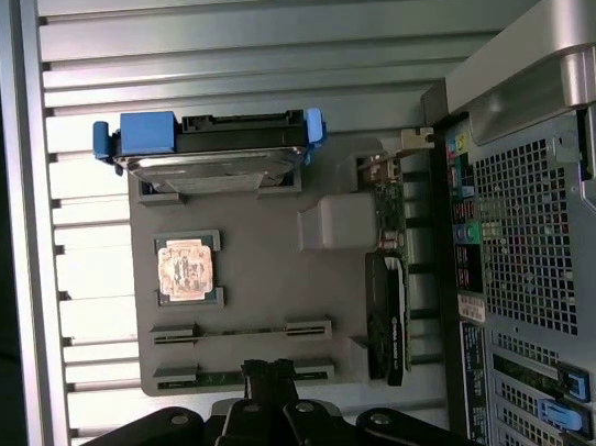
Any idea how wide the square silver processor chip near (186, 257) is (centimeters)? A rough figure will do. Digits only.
4
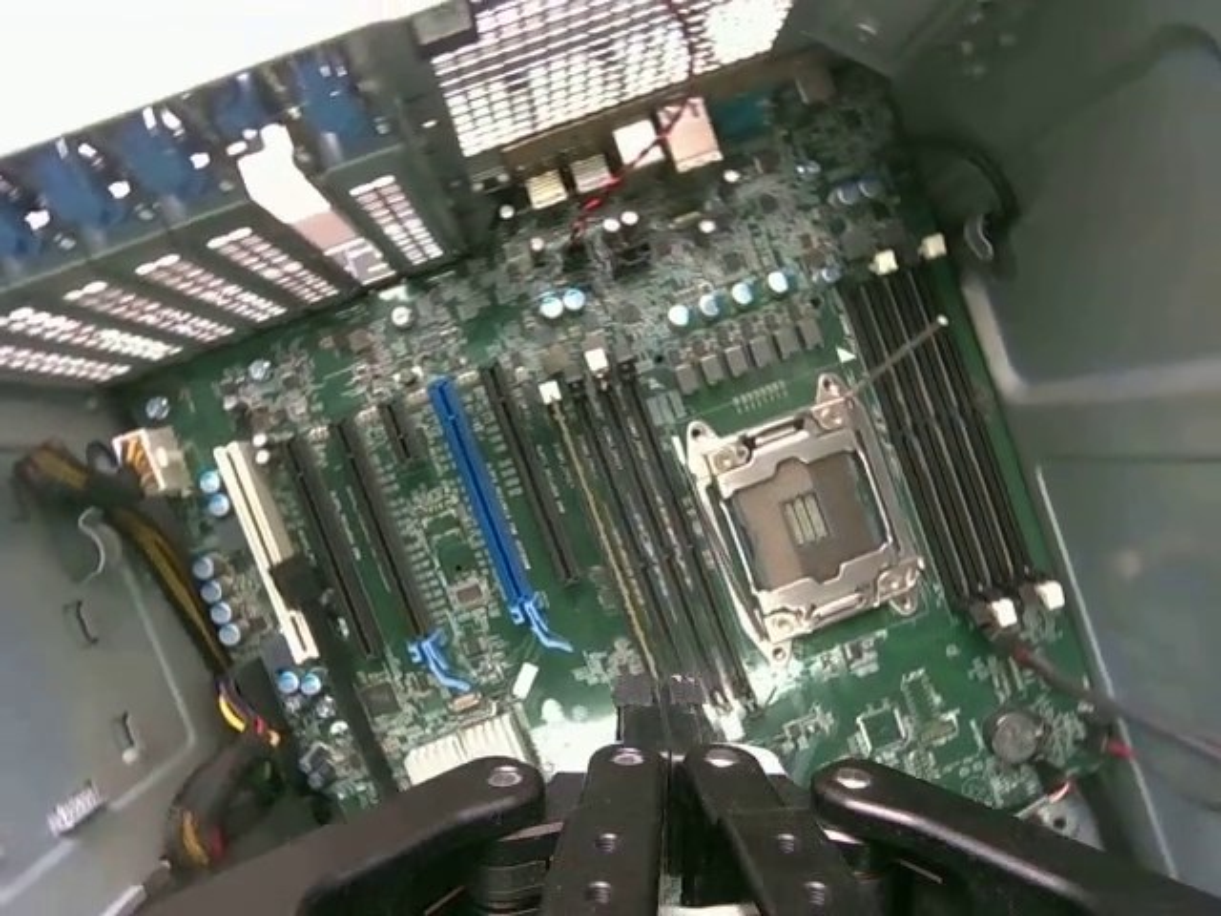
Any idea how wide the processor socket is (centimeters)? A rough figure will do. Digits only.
8
